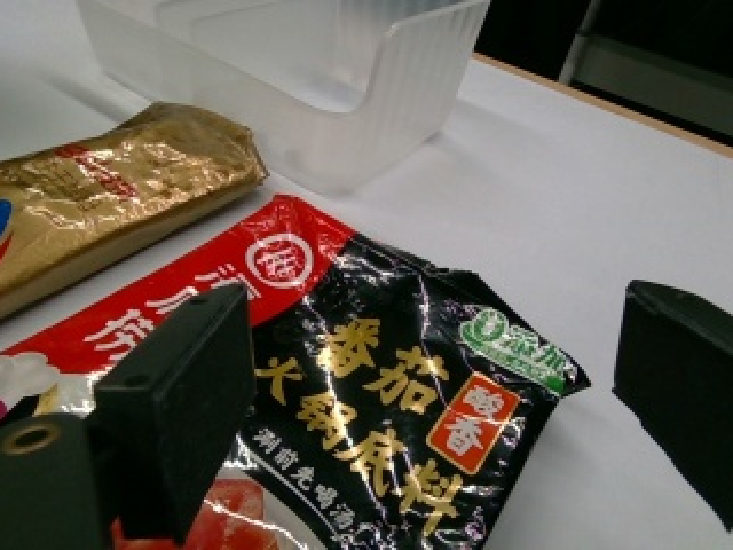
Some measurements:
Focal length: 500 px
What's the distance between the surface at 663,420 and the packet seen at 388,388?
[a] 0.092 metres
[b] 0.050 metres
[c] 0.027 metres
a

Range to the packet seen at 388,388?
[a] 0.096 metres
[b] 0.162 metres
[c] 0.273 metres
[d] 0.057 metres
b

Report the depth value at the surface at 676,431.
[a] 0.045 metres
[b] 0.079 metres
b

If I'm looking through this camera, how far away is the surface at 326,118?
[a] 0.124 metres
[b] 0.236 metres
b

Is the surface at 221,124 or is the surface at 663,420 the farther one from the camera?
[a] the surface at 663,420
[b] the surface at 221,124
b

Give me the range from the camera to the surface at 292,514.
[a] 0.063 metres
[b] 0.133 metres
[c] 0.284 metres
b

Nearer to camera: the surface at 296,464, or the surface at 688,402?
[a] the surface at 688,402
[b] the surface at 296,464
a

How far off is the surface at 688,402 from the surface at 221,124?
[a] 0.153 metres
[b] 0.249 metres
b

